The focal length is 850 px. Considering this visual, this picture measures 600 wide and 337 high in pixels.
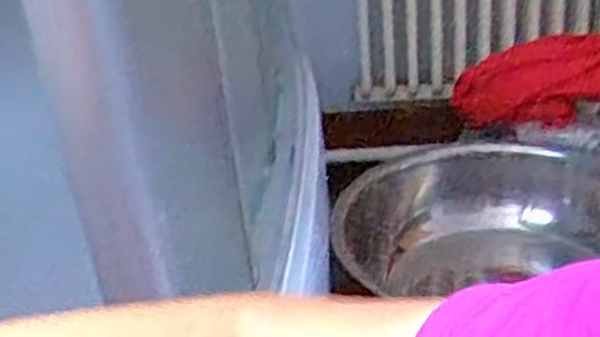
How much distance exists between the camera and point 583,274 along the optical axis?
0.299m

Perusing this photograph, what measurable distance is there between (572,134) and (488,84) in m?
0.209

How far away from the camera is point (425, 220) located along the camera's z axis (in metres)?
1.344

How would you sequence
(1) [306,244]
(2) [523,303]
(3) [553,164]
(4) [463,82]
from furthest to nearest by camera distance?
(4) [463,82]
(3) [553,164]
(1) [306,244]
(2) [523,303]

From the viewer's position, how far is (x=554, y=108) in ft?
4.677

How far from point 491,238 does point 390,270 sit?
0.603 ft

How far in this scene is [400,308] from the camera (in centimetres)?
36.8

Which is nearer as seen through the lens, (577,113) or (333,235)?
(333,235)

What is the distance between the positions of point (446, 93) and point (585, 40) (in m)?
0.290

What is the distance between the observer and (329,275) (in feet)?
4.160

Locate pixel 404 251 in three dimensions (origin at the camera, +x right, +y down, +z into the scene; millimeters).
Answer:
(164, 131, 1328)

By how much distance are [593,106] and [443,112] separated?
1.009ft

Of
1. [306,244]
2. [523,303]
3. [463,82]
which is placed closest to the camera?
[523,303]

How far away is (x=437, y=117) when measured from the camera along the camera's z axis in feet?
5.343

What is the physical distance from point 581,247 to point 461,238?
0.618 ft

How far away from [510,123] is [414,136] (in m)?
0.261

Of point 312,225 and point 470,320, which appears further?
point 312,225

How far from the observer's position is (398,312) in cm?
36.7

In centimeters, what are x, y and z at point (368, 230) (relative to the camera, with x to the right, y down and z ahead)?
(10.6, 9.6, 131.2)

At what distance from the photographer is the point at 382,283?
4.346 ft

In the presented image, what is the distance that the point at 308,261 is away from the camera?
1.240m

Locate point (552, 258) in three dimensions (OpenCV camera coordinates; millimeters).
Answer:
(402, 143, 1338)

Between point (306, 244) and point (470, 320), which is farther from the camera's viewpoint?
point (306, 244)
